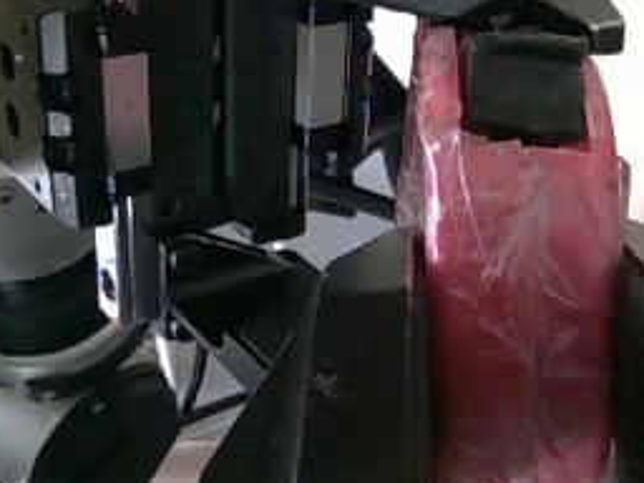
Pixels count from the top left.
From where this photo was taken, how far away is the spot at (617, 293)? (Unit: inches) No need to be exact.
Its depth is about 3in.
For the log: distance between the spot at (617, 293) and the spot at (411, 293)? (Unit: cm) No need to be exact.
2cm or so.
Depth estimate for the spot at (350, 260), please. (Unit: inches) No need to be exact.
Roughly 3in from the viewpoint.
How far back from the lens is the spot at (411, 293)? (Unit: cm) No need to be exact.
I'd say 8cm.
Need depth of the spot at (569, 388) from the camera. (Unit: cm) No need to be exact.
It's 8cm away.
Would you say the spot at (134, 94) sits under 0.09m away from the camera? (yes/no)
No.
